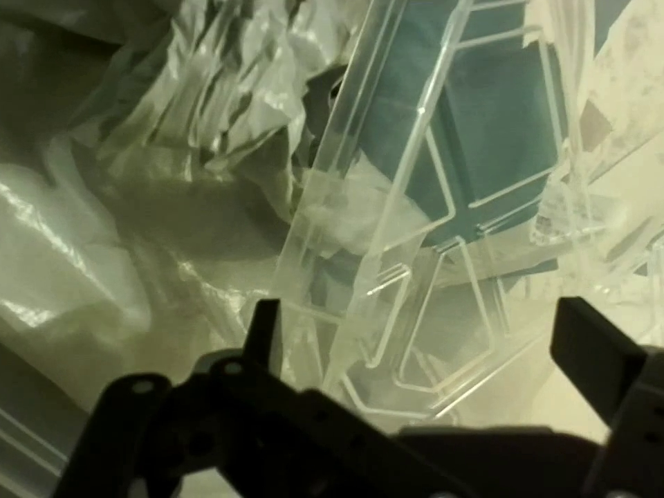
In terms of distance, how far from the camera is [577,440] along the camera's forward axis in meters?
0.095

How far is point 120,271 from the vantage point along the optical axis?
7.49 inches

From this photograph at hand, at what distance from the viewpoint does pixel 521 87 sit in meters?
0.235

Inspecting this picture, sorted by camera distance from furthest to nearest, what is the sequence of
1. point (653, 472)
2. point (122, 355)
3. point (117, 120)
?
point (122, 355), point (117, 120), point (653, 472)

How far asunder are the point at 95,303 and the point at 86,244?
0.85 inches

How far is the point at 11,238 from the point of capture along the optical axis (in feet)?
0.531

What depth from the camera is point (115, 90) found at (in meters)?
0.145

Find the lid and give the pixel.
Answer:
(474, 221)

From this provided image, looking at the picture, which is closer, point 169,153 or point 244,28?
point 244,28

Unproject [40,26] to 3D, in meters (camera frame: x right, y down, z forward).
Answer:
(-0.100, -0.076, 0.173)

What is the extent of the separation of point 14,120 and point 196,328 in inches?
4.07

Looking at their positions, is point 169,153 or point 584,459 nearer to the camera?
point 584,459

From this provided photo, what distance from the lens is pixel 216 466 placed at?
0.115 m

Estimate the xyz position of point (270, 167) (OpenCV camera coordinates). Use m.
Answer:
(-0.021, -0.028, 0.174)

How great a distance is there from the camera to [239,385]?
0.352 ft

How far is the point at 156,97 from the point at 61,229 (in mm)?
72

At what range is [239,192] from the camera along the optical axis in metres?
0.236
